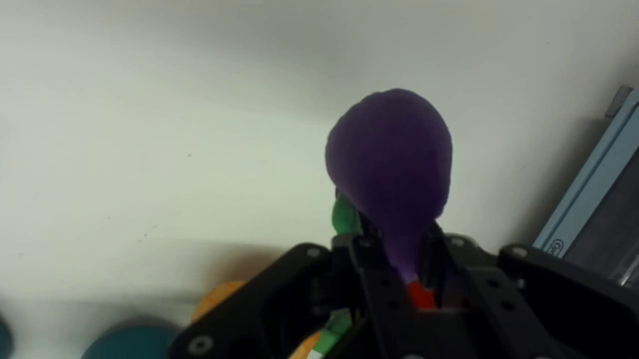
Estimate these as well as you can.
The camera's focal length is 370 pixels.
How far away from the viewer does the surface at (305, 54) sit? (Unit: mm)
257 millimetres from the camera.
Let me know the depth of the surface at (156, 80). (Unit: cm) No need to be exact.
Approximately 25 centimetres.
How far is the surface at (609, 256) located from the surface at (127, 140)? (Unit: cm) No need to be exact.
It's about 37 centimetres.
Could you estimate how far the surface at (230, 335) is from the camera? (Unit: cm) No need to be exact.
The camera is 9 centimetres from the surface at (230, 335).
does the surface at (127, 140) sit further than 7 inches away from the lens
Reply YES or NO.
YES
